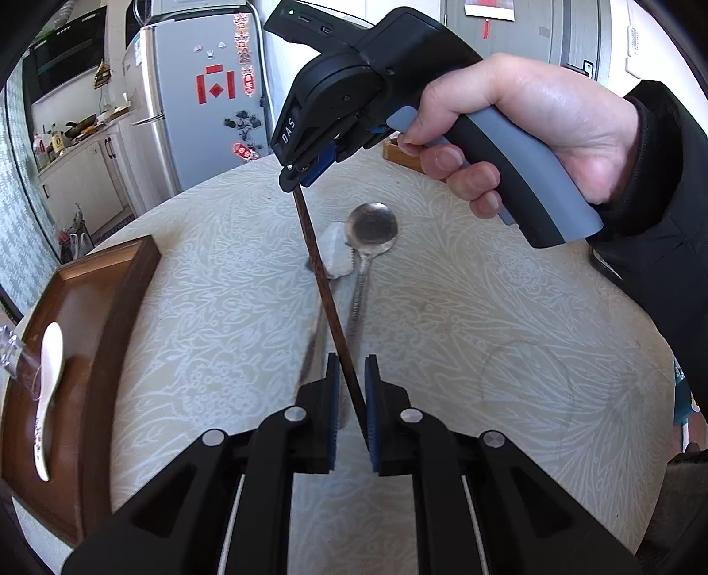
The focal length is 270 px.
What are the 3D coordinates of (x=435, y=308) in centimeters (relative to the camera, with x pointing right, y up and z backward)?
(5.9, -1.1, -18.6)

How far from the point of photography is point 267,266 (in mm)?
214

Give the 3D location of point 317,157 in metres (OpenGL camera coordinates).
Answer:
(-0.025, 0.099, -0.180)

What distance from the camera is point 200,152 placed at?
670 millimetres

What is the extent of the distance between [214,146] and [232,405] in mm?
860

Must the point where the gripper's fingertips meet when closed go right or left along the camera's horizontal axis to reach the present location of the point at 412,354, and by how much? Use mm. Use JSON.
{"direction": "right", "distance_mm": 37}

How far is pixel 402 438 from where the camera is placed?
2.80 inches

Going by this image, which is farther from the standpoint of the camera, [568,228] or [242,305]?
[242,305]

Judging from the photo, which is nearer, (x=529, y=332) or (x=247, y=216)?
(x=529, y=332)

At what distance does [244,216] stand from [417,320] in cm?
21.2

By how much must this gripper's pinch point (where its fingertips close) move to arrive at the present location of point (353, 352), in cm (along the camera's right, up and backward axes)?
(0.2, -0.1, -3.2)

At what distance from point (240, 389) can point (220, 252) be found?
0.455 ft

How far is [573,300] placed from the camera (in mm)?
189

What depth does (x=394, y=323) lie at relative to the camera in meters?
0.177

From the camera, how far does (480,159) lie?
0.350 feet

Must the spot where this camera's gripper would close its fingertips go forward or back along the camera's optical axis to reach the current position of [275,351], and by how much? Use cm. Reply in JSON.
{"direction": "forward", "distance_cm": 3.1}

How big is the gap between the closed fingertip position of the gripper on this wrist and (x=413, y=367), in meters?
0.046

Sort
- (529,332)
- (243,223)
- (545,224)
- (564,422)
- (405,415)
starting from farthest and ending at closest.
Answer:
(243,223) > (529,332) > (564,422) > (545,224) > (405,415)

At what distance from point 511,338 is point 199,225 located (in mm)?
318

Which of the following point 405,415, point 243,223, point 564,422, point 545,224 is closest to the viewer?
point 405,415

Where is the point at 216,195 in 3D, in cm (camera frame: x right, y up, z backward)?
(-17.9, 13.0, -31.2)

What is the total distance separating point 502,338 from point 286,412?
154 millimetres

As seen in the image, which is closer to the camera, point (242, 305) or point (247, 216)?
point (242, 305)

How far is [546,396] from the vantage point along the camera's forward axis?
13.5 cm

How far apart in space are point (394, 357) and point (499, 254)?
6.06 inches

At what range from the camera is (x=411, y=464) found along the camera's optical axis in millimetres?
64

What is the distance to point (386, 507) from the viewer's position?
0.331 feet
